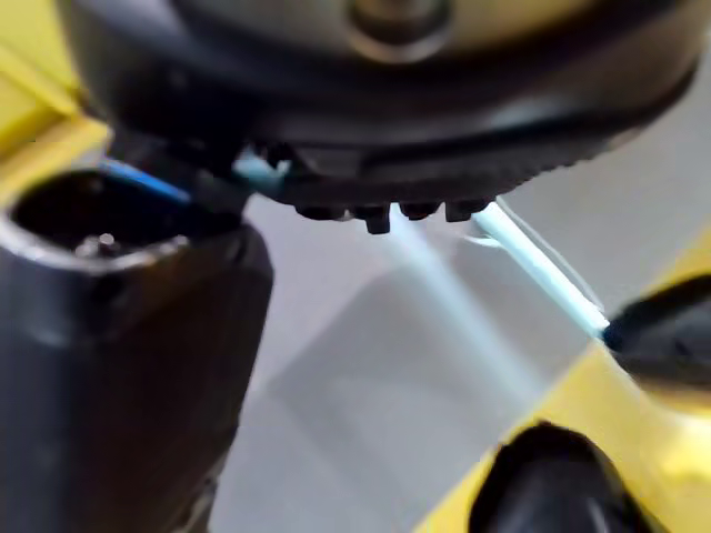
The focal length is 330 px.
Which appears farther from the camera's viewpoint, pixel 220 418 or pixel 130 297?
pixel 220 418

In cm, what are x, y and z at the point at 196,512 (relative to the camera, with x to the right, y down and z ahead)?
(-4.2, 5.9, 8.3)

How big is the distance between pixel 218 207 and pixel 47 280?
0.025 m

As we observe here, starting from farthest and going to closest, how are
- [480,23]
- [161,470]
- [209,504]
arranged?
[209,504]
[161,470]
[480,23]

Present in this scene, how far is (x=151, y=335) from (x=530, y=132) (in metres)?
0.066

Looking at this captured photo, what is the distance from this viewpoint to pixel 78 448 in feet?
0.162

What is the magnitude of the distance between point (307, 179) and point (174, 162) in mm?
22

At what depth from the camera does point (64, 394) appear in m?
0.046

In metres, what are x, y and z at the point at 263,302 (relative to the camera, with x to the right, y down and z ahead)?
(-0.021, 0.006, 0.071)

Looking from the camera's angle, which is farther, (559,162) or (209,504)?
(209,504)

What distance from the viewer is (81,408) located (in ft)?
0.156

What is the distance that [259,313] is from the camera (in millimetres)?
70

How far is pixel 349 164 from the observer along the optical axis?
60mm

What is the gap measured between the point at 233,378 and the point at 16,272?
0.133 ft

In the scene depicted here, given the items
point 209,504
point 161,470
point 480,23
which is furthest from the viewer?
point 209,504

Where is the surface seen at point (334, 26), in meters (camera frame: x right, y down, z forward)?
(-0.004, -0.031, 0.042)

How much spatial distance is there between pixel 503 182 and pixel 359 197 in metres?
0.031

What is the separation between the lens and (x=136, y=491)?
0.194 feet

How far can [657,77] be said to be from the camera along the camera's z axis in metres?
0.050

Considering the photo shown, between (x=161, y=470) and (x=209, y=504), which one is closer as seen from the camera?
(x=161, y=470)

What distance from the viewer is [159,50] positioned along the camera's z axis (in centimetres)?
4.3

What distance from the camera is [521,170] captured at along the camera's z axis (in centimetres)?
6.4
